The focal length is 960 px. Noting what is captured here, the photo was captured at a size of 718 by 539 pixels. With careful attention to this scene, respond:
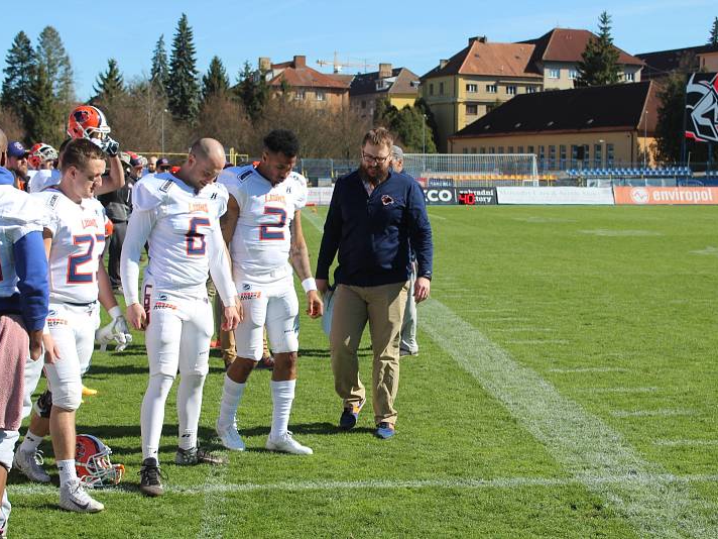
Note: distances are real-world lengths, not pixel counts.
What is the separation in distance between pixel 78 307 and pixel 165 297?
0.48 metres

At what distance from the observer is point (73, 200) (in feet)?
16.5

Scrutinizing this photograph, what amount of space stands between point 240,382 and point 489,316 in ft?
18.9

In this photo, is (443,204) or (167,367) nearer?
(167,367)

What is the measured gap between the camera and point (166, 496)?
502 centimetres

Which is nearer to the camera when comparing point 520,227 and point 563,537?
point 563,537

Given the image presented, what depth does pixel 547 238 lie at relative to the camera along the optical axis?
2282 cm

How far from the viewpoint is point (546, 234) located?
949 inches

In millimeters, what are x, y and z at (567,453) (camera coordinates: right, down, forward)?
(1257, 1111, 5793)

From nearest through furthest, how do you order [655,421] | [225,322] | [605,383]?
[225,322], [655,421], [605,383]

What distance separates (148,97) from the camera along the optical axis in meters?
72.0

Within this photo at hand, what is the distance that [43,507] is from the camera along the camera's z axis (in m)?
4.87

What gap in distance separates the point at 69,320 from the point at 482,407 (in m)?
3.28

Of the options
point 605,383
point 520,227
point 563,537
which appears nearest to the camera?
point 563,537

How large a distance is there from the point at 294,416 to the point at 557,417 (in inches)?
72.3

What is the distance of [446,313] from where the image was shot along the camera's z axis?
11.5 metres

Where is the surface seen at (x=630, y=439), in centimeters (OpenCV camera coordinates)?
(172, 108, 609)

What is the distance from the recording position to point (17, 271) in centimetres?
390

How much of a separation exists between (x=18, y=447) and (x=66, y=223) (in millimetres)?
1635

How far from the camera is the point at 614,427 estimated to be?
21.0ft

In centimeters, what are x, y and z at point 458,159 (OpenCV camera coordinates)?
(556, -613, 5371)

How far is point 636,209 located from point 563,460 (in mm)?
33171

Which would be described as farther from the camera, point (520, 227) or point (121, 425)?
point (520, 227)
